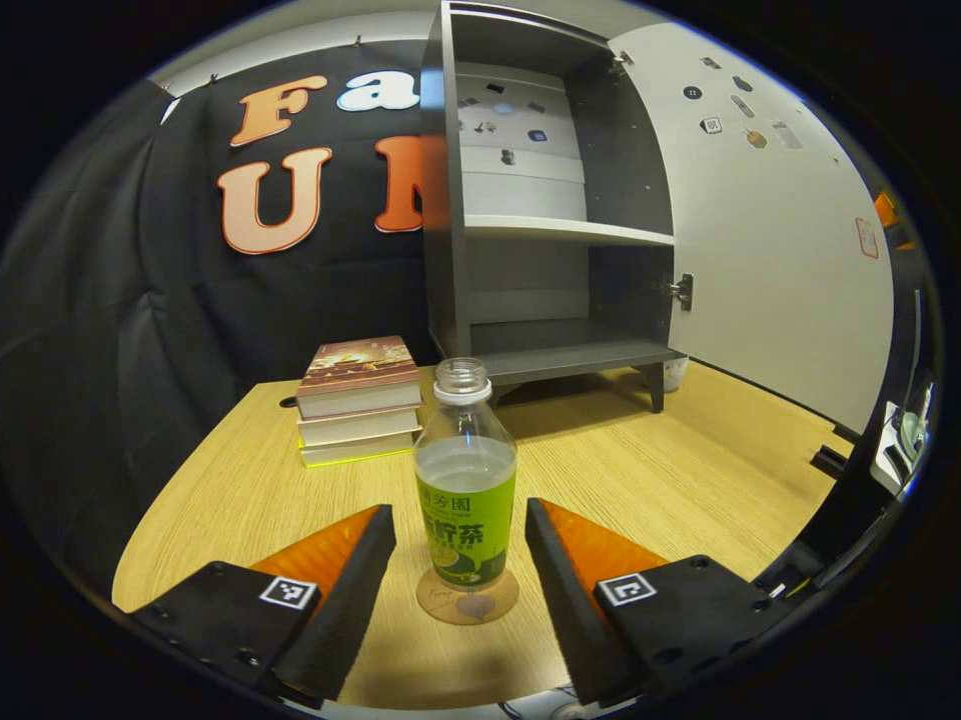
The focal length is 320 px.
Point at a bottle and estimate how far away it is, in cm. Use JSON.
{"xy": [464, 448], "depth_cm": 15.9}
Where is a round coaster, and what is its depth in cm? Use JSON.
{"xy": [446, 601], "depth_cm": 19.0}
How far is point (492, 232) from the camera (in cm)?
41.3
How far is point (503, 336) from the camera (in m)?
0.545
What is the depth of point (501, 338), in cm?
53.9
